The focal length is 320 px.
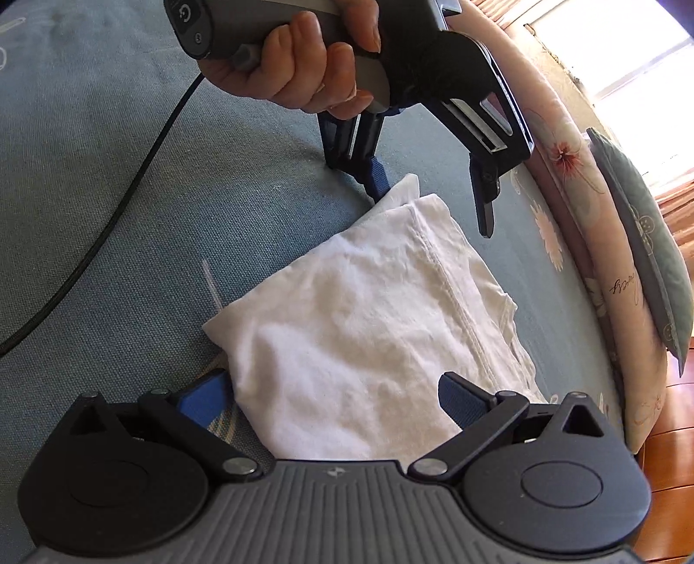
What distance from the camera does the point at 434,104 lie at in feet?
0.513

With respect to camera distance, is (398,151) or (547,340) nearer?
(398,151)

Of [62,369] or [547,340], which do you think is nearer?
[62,369]

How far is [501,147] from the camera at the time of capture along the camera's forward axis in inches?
5.96

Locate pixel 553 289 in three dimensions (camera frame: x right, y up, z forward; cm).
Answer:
(36.2, 1.5, 45.0)

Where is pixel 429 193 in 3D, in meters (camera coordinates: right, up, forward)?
(0.093, 0.103, 0.300)

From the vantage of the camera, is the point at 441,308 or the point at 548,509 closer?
the point at 548,509

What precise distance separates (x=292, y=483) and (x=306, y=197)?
186 mm

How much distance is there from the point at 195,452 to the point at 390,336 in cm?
15.1

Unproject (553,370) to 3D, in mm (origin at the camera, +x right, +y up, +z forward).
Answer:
(295, -98, 358)

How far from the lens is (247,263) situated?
0.556ft

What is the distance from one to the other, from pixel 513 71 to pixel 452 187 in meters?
0.546

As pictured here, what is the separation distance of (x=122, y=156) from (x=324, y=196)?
13.7 cm

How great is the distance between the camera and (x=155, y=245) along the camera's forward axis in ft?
0.473

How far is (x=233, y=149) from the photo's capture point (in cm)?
18.8

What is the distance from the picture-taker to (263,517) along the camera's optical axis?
4.3 cm

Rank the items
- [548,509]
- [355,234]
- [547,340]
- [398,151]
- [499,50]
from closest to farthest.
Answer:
[548,509] < [355,234] < [398,151] < [547,340] < [499,50]

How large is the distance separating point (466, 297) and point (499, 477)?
22.6 centimetres

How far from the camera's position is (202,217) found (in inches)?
6.40

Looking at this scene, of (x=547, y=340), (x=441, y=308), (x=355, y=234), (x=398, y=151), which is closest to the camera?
(x=355, y=234)

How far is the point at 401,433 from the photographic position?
0.609 feet

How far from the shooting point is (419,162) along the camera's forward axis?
31.4 cm

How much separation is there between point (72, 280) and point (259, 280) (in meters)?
0.100
